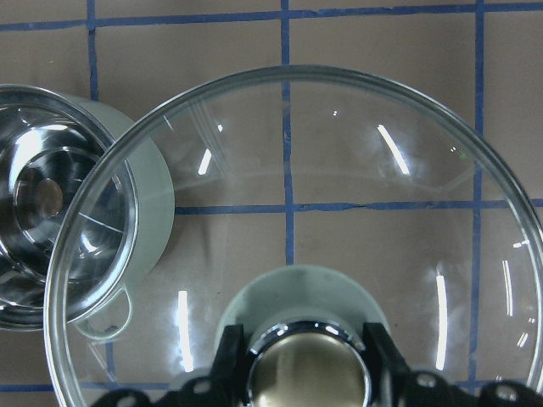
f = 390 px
Give the 3D distance separating point (376, 381) and point (206, 170).
Answer: About 0.393 m.
Compute the depth of point (34, 337) in camera coordinates.
Answer: About 0.521 m.
Can you tell if point (206, 170) is more than 1 m away from the camera?
Answer: No.
Estimate the camera's range to point (202, 91).
Answer: About 0.194 m.
depth of point (321, 295)
Answer: About 0.150 m.
Work out how far point (448, 382) is from the camera's viewpoint.
Answer: About 0.110 m.
